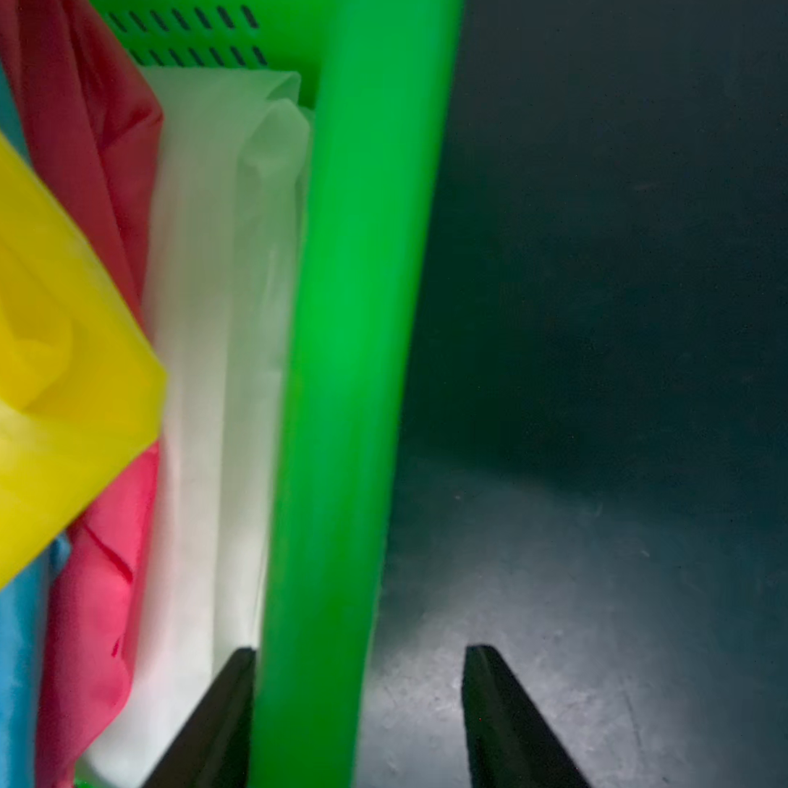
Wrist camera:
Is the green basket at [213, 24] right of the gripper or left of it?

Confirmed: left.

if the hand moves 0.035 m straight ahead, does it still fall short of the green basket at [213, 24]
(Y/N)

Y

